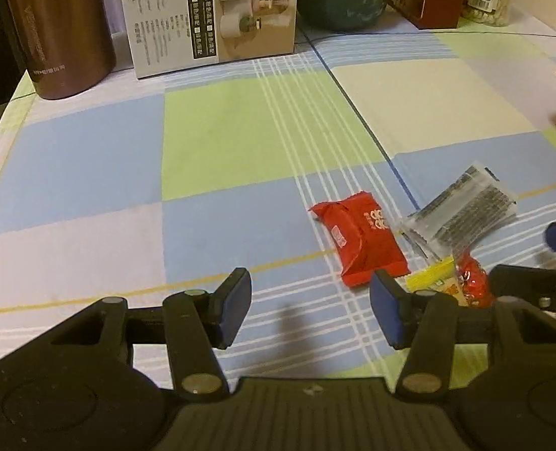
Is point (382,224) nearer the camera than point (52,42), or is it the reverse? Point (382,224)
please estimate depth for point (430,280) ~20.5 cm
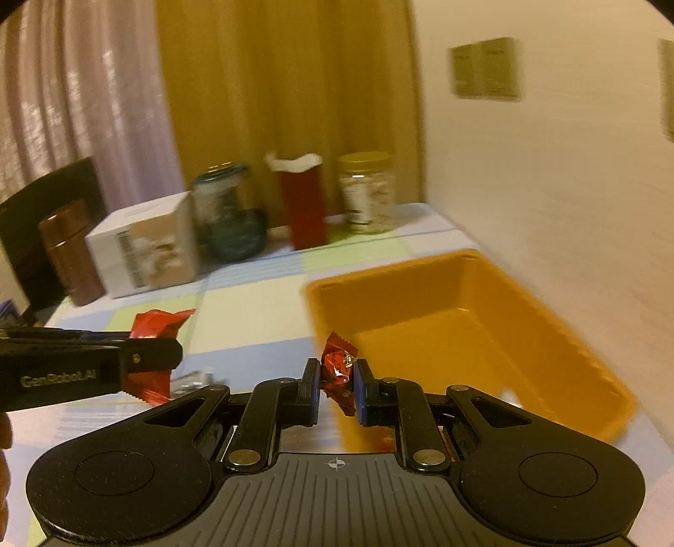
Is point (546,69) nearer the camera than point (349,194), or is it the reverse? Point (546,69)
please estimate depth for point (254,91) ~49.5 cm
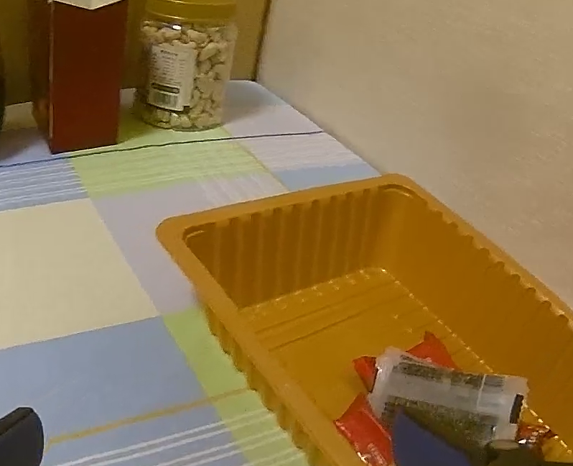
Is point (179,227) nearer the camera than point (500,119), or is it the reverse? Point (179,227)
please estimate depth for point (260,211) ~32.7 cm
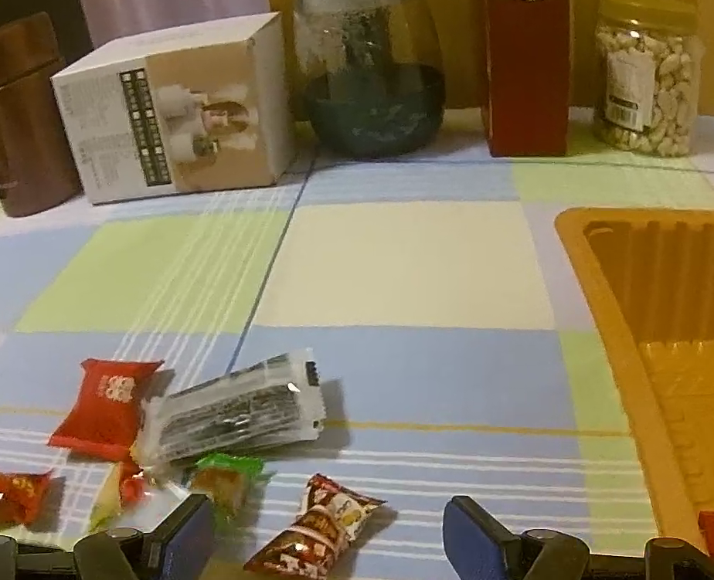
Is point (99,138) nearer the camera than point (548,455), or is it the reverse? Point (548,455)
please estimate depth for point (375,556) ~19.5 cm
